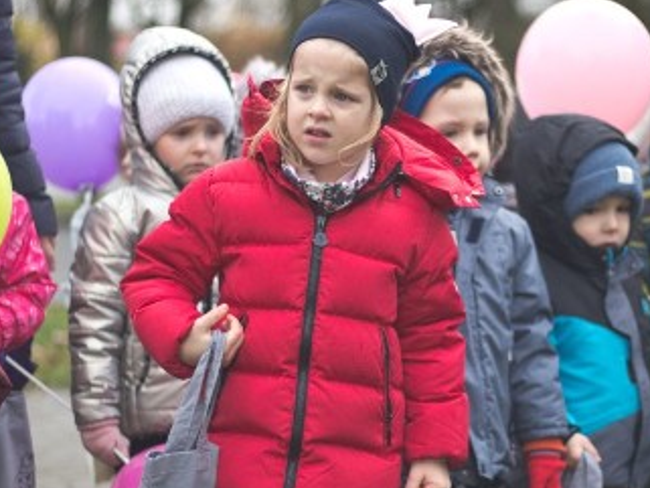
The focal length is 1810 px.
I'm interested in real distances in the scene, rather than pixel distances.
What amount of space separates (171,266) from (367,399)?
1.83ft

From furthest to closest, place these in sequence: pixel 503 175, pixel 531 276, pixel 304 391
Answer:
pixel 503 175 > pixel 531 276 > pixel 304 391

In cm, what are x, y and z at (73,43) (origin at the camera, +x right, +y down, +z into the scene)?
(-355, -283, 2615)

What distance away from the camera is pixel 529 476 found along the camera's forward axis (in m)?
4.80

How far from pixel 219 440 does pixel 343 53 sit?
0.94m

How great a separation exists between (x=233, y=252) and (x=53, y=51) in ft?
80.8

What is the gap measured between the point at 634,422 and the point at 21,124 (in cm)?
203

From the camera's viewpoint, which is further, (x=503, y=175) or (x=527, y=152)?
(x=503, y=175)

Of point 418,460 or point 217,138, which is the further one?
point 217,138

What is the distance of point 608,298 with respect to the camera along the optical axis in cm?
532

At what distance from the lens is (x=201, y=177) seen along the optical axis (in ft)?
14.1

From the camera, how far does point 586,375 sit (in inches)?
205

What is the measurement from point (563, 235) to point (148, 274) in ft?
5.06

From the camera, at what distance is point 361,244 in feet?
13.9

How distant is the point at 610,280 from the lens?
535cm

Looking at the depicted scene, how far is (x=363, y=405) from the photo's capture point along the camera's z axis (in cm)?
418

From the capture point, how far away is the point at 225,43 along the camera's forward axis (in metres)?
38.2

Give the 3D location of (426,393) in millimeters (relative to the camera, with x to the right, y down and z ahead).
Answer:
(243, 359, 4336)

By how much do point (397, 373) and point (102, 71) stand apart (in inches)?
142

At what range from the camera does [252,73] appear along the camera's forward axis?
6.08 m

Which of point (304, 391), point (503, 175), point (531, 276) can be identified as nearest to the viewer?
point (304, 391)

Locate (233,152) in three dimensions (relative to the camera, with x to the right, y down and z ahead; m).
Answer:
(-0.28, -0.28, 5.64)

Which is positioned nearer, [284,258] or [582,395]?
[284,258]
